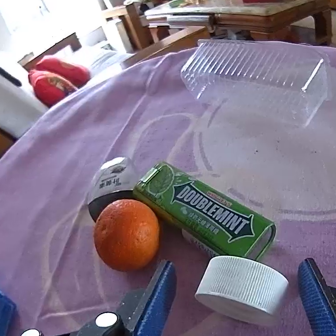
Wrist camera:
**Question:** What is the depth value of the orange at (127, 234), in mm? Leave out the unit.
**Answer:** 132

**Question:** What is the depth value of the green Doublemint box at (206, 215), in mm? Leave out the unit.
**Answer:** 131

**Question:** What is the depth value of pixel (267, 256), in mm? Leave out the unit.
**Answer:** 123

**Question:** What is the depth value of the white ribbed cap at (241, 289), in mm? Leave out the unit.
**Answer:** 91

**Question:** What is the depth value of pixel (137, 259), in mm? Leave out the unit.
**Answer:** 133

